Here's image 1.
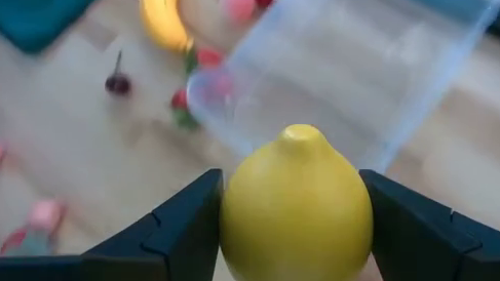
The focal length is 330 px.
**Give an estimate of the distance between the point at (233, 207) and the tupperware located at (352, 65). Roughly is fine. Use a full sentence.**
Measured in 3D, the distance from the point at (233, 207) to the tupperware located at (352, 65) is 235 mm.

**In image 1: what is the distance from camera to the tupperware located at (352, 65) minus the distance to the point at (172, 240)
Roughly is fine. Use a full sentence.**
Compared with the point at (172, 240), the tupperware located at (352, 65) is farther from the lens by 225 mm.

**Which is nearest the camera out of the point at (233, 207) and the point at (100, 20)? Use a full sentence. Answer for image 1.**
From the camera's viewpoint, the closer of the point at (233, 207) and the point at (100, 20) is the point at (233, 207).

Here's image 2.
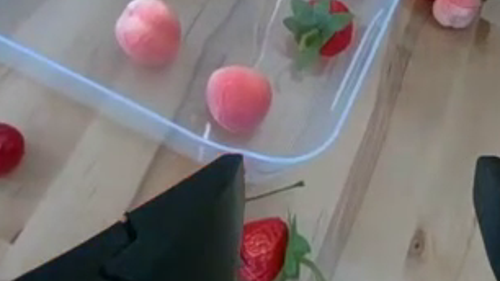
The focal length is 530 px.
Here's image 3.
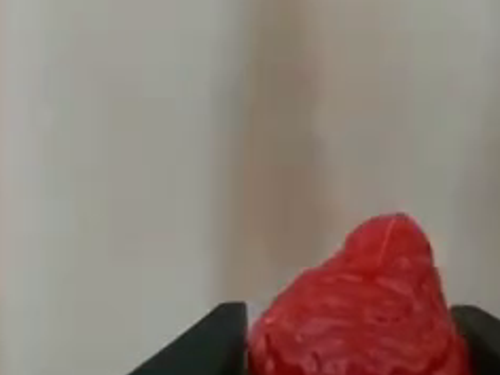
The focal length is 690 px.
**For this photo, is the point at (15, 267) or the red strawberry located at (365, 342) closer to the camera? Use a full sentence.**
Out of the point at (15, 267) and the red strawberry located at (365, 342), closest to the camera is the red strawberry located at (365, 342).

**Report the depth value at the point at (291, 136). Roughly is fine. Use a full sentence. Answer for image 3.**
The distance between the lens and the point at (291, 136) is 132 mm.

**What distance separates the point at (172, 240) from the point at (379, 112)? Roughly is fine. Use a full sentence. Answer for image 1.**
The point at (172, 240) and the point at (379, 112) sit about 249 mm from each other.

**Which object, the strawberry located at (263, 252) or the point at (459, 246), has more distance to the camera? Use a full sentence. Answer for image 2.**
Between the strawberry located at (263, 252) and the point at (459, 246), the one lying at greater depth is the point at (459, 246).

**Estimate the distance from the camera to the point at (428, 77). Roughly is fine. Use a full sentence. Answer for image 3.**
From where the picture was taken, the point at (428, 77) is about 129 mm away.

